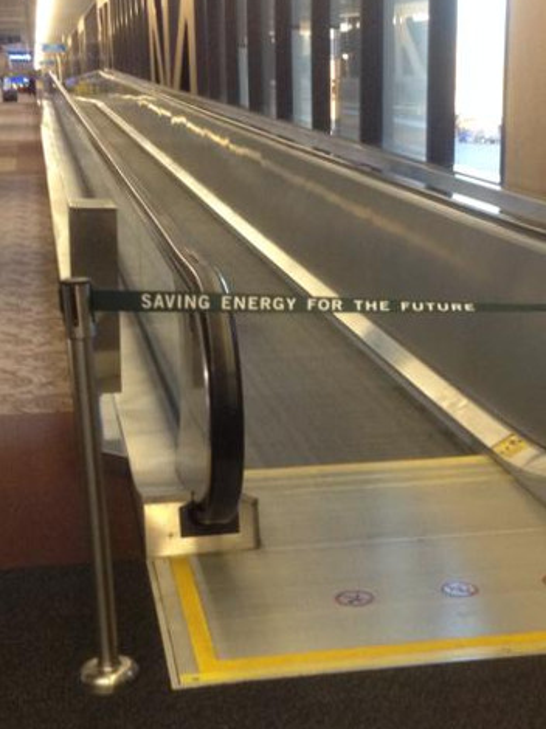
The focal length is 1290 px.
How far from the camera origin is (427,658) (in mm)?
3594

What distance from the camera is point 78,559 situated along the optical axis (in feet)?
14.4

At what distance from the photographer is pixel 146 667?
141 inches

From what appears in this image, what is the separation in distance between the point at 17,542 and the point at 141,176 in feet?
37.6

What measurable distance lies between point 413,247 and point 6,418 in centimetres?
237

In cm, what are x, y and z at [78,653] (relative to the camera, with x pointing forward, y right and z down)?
(368, -55, 83)

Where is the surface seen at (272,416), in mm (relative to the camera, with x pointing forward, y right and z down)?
(6212, -2, 251)

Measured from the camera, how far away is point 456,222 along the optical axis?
627 centimetres

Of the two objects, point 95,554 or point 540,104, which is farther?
point 540,104

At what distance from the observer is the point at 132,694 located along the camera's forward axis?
11.3ft

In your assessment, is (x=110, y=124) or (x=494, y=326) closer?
(x=494, y=326)

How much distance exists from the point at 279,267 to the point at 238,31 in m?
13.3

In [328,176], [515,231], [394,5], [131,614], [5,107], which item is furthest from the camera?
[5,107]

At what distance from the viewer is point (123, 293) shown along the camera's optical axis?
11.1ft

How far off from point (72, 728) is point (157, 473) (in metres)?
1.59

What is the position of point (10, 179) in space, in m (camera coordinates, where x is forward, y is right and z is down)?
(18.08, -3.62, -2.55)

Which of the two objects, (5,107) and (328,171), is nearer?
(328,171)

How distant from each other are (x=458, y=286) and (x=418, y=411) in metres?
0.65

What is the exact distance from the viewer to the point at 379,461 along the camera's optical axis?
5.47m

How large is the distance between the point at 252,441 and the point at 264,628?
2056 mm

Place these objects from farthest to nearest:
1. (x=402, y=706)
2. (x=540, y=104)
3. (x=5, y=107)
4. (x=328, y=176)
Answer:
1. (x=5, y=107)
2. (x=328, y=176)
3. (x=540, y=104)
4. (x=402, y=706)

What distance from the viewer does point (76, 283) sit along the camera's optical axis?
11.0 ft

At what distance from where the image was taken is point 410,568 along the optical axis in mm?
4232
